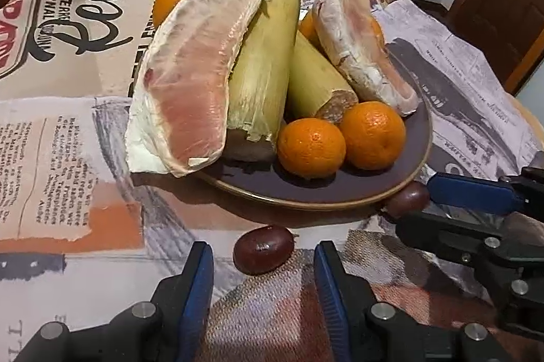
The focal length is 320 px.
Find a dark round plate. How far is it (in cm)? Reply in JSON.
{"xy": [352, 187], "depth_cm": 15.7}
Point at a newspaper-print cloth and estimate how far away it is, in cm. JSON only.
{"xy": [6, 215], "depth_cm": 11.4}
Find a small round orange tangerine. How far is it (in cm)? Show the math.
Position in the image: (309, 146)
Edge pixels: (277, 148), (345, 148)
Apparent size = 345 - 277 = 68 px
Physical size: about 3.3 cm
Distance from the camera = focal length * physical size / apparent size = 320 * 3.3 / 68 = 15.5 cm
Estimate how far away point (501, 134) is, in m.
0.252
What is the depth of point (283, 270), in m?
0.138
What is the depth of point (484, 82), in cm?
30.2
